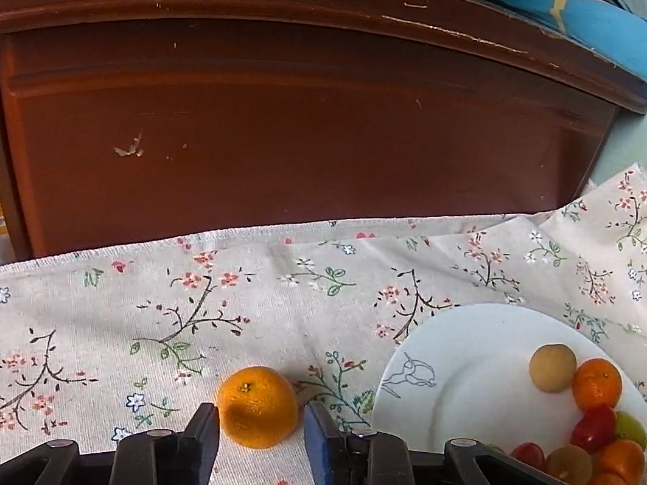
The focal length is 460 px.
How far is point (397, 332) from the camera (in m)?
0.239
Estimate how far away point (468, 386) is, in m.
0.215
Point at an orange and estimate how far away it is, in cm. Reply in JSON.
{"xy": [257, 401], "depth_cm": 17.6}
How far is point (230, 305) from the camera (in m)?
0.235
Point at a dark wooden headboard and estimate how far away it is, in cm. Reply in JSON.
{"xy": [156, 94], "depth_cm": 19.1}
